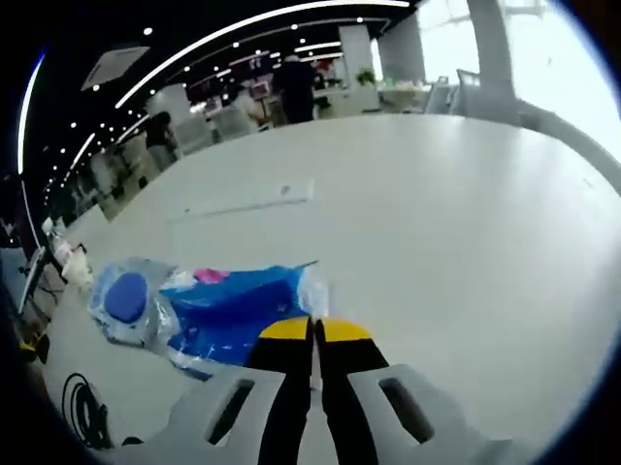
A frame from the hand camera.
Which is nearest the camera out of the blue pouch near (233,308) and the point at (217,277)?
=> the blue pouch near (233,308)
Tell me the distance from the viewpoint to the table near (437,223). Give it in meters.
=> about 0.190 m
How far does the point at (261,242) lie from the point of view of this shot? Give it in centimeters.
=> about 22.0 cm
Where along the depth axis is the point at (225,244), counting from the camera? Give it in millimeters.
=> about 229 mm
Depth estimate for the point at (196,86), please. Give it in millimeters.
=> about 2290 mm
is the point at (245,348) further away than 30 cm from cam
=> no
